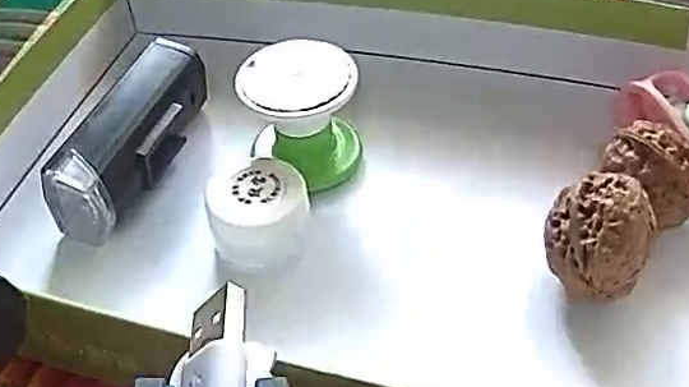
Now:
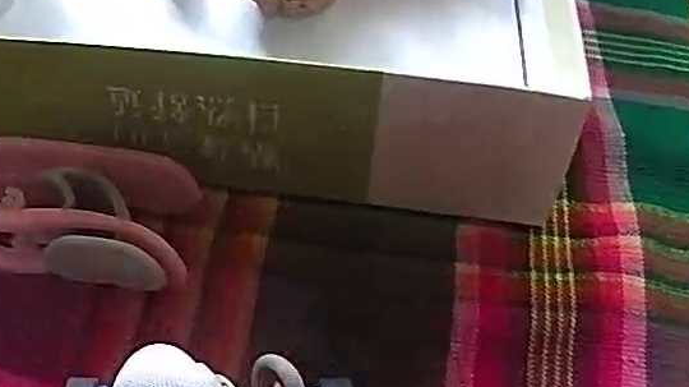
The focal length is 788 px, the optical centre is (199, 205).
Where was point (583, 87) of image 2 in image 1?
out of view
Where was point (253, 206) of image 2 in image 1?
out of view
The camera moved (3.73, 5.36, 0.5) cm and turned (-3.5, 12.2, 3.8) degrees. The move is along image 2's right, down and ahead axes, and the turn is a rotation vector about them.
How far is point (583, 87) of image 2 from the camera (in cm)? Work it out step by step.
Match in image 1: out of view, so can't triangulate
Estimated depth ≈ 12.4 cm
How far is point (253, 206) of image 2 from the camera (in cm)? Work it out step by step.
Match in image 1: out of view, so can't triangulate
Estimated depth ≈ 15.9 cm
